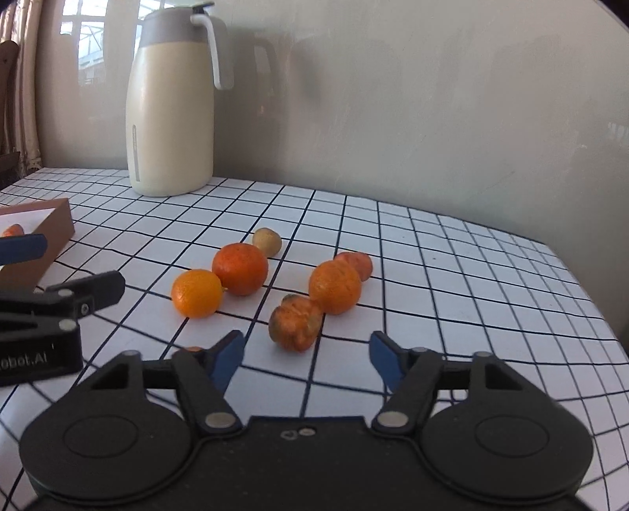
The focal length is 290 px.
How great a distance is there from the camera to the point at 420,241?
329 millimetres

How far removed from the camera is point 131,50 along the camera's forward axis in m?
0.36

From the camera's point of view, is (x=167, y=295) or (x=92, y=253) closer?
(x=167, y=295)

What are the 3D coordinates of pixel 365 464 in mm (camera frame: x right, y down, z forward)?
(11, 36, 45)

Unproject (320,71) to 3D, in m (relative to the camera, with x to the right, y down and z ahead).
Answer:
(0.020, -0.287, 0.361)

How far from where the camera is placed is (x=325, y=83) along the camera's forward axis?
370 mm

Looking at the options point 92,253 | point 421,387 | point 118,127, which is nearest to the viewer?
point 421,387

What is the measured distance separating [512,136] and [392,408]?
478mm

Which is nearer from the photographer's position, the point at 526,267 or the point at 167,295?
the point at 167,295

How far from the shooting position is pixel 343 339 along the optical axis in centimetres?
19.6

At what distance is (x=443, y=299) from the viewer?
9.60 inches

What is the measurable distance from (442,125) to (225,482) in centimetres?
46.5

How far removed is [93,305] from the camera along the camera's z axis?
0.364ft

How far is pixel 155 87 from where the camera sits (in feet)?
0.92

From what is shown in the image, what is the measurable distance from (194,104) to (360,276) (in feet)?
0.98

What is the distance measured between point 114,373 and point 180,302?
0.379 ft

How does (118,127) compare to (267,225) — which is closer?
(267,225)

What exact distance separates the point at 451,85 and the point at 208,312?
43.1cm

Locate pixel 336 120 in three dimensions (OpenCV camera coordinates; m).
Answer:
(0.044, -0.219, 0.398)

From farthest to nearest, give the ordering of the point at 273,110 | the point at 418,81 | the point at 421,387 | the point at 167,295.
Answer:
the point at 273,110 → the point at 418,81 → the point at 167,295 → the point at 421,387

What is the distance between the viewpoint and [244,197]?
37.8cm

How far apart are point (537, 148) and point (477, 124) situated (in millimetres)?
122

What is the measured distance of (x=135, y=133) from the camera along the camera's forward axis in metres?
0.31
